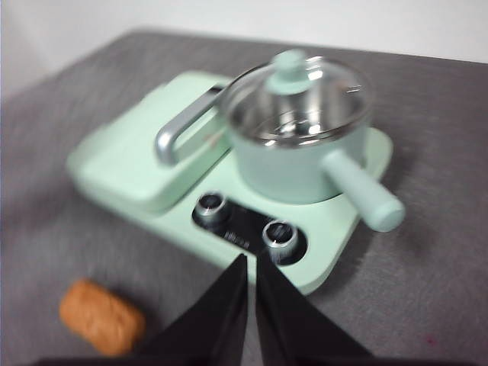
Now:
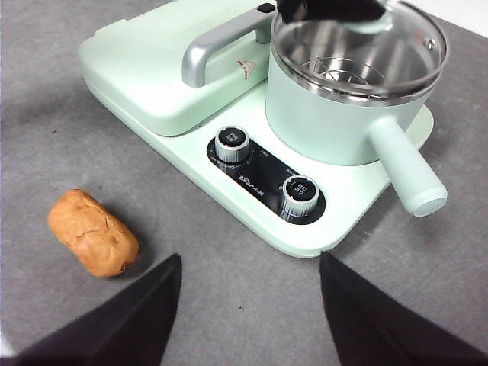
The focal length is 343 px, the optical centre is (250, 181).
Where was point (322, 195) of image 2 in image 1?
[302, 233]
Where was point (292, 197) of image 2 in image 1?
[275, 242]
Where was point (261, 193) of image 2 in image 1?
[247, 244]
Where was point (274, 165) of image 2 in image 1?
[253, 216]
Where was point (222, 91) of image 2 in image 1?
[196, 164]
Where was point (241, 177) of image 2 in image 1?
[226, 235]
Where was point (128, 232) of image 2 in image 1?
[134, 311]
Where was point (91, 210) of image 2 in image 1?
[96, 298]
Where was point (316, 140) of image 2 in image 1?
[285, 185]
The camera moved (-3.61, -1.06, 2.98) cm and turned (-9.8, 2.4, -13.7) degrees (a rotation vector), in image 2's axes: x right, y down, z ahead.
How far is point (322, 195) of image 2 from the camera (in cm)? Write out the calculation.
Match in image 1: (302, 233)
Lens distortion: small
Corrected for the turn = (302, 233) rotated by (9.8, -2.4, 13.7) degrees = (280, 183)
Shift in x = 280 - 322 = -42 px
Pixels from centre = 280 - 250 = 30 px
Depth = (focal length · move right - pixels from centre · move ahead) / shift = (343 · (-3.61) - 30 · 2.98) / (-42) = (-1238.23 - 89.4) / (-42) = -1327.63 / (-42) = 31.6 cm
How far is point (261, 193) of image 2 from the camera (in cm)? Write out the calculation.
Match in image 1: (247, 244)
Lens distortion: small
Corrected for the turn = (247, 244) rotated by (9.8, -2.4, 13.7) degrees = (225, 181)
Shift in x = 225 - 261 = -36 px
Pixels from centre = 225 - 250 = -25 px
Depth = (focal length · move right - pixels from centre · move ahead) / shift = (343 · (-3.61) - (-25) · 2.98) / (-36) = (-1238.23 - (-74.5)) / (-36) = -1163.73 / (-36) = 32.3 cm
